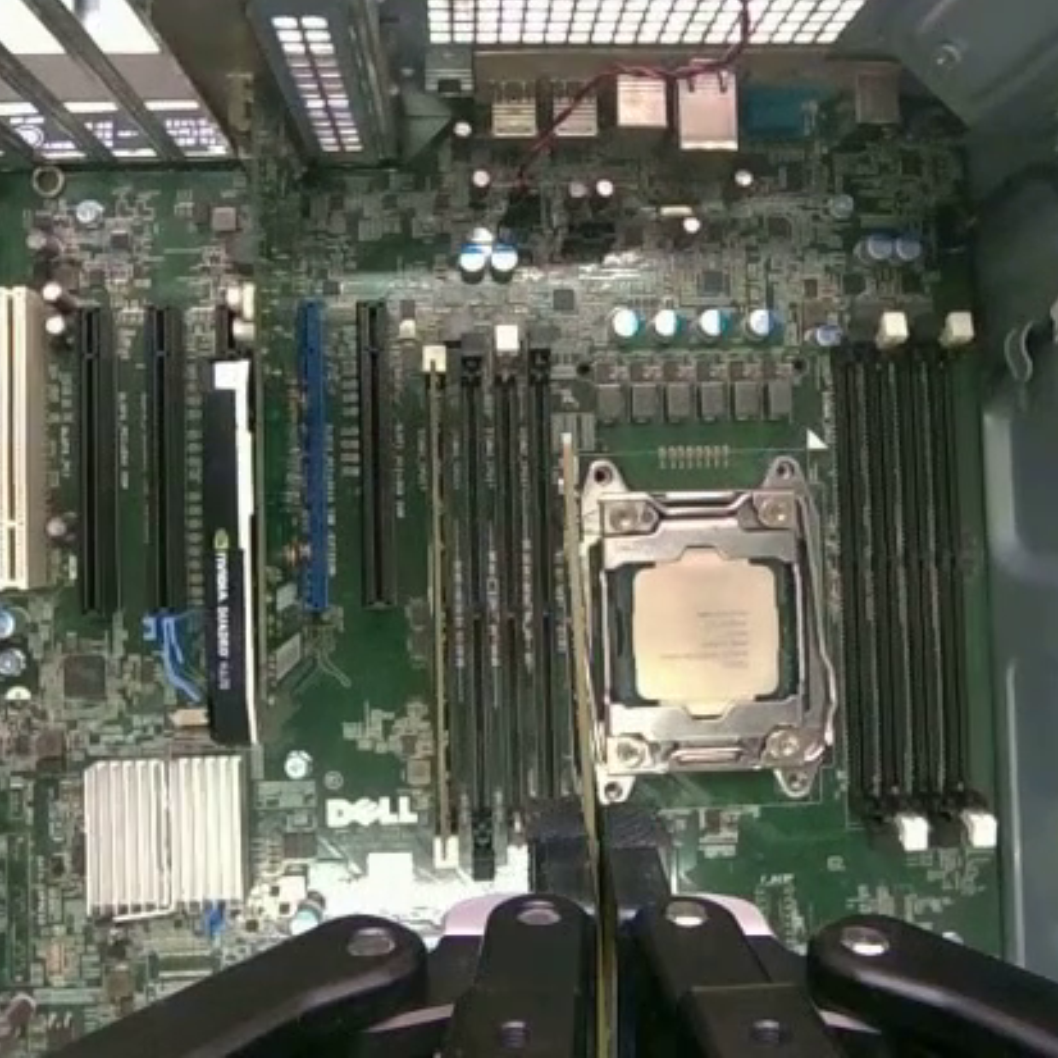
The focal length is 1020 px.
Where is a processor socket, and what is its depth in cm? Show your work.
Position in the image: (705, 577)
Opposite edges: (700, 494), (718, 770)
Apparent size = √((718 - 700)² + (770 - 494)²) = 277 px
True size ≈ 8.3 cm
Depth = focal length × true size / apparent size = 1020 × 8.3 / 277 = 30.6 cm
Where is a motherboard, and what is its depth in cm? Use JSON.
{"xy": [406, 508], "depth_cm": 30.3}
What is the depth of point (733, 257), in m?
0.31
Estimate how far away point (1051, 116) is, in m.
0.26
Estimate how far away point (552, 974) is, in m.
0.10
